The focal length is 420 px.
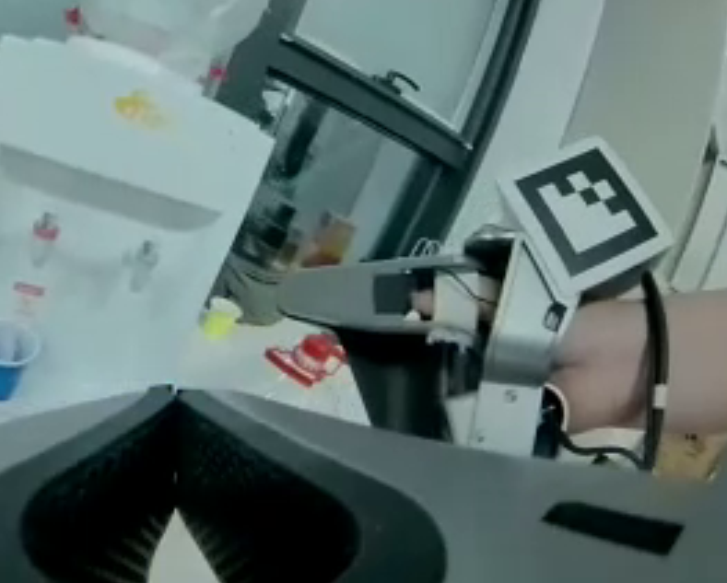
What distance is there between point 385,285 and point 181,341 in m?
0.354

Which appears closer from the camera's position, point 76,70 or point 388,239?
point 76,70

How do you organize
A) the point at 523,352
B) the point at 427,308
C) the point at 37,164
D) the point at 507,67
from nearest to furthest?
1. the point at 523,352
2. the point at 427,308
3. the point at 37,164
4. the point at 507,67

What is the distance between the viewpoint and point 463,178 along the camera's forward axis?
1553mm

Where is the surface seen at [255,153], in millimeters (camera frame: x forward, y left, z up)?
(423, 108, 147)

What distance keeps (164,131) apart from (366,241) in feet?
4.295

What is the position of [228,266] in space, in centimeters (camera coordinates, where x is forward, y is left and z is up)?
(99.4, 32.1, 5.5)

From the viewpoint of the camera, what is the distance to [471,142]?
151.8 cm

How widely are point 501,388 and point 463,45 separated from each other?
1.514 metres

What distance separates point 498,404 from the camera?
0.204 metres

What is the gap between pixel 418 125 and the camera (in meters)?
1.356

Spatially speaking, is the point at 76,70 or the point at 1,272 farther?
the point at 1,272

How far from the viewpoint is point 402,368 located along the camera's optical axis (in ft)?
0.846

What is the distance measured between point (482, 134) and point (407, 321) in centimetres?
146.4

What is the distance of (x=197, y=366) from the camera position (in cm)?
85.8

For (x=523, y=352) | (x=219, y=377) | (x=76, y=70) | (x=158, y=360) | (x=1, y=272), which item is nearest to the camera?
(x=523, y=352)

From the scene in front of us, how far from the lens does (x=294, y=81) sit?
1.030 meters

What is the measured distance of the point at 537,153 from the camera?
1.407 m

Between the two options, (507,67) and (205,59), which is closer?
(205,59)

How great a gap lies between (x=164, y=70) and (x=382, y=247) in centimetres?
135.5

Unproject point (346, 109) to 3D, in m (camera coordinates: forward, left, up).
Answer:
(1.173, 0.022, 0.519)

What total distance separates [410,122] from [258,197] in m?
0.543

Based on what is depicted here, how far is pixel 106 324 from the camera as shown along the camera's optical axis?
443 mm
